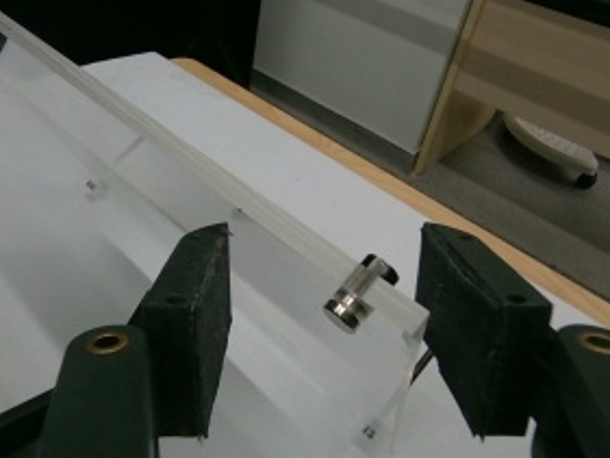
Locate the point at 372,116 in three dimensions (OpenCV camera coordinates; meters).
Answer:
(0.231, -0.391, 1.646)

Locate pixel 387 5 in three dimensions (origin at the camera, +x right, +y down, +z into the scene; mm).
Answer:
(248, -675, 1431)

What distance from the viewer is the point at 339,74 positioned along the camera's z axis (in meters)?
1.649

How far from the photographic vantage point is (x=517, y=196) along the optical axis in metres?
1.654

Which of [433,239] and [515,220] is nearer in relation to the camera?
[433,239]

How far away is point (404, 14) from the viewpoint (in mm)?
1410

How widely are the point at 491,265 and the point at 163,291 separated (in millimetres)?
56

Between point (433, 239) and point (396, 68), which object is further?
point (396, 68)

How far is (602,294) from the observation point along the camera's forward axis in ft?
4.443

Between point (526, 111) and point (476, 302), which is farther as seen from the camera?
point (526, 111)

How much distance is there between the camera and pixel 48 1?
41.54 inches

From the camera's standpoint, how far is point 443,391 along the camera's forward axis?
32.0cm

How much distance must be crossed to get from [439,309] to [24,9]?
124.9 centimetres

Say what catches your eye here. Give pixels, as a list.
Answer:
- small metal standoff (352,296)

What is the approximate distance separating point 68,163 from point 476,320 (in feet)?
1.479

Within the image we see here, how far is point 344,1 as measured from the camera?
4.951 ft

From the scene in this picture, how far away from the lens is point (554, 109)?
1.308 m

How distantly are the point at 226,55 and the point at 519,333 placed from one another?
1611 mm
